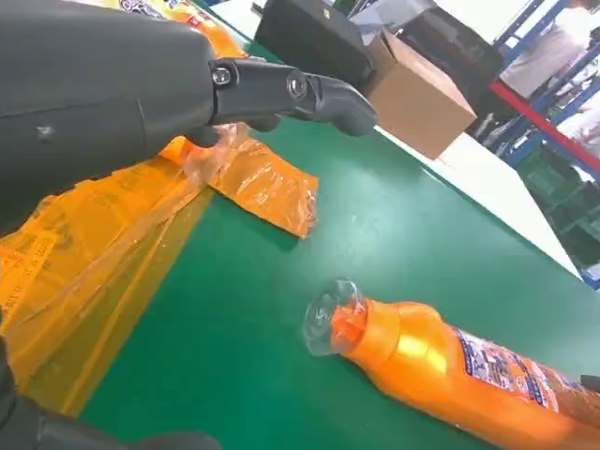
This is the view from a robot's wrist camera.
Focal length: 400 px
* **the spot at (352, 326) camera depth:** 11in
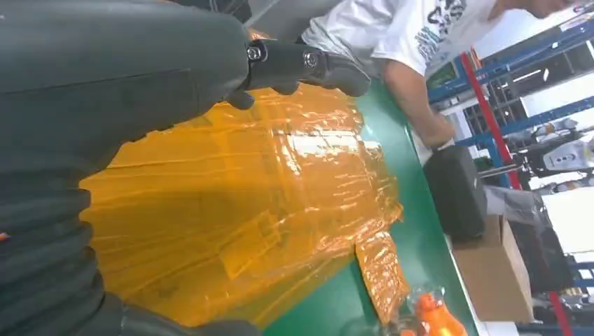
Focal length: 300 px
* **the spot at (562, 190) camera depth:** 95in
